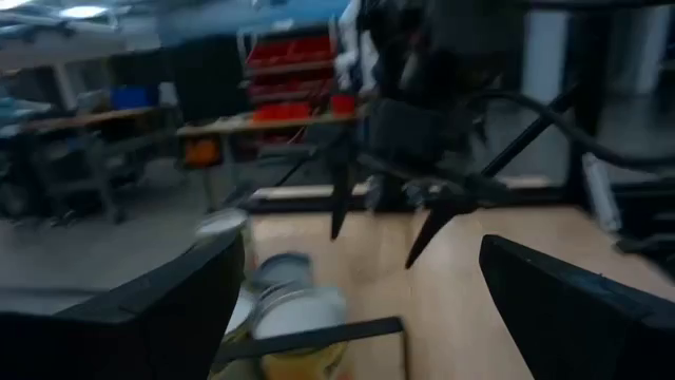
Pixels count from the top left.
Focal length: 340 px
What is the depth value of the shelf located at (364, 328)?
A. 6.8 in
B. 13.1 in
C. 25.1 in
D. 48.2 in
A. 6.8 in

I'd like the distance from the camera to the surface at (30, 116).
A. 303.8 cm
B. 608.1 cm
A. 303.8 cm

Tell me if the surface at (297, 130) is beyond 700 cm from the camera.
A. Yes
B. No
B. No

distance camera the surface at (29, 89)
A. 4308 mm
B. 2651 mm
A. 4308 mm

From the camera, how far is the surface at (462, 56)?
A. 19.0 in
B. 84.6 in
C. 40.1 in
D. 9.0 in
D. 9.0 in

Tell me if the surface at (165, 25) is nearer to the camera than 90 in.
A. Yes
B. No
B. No

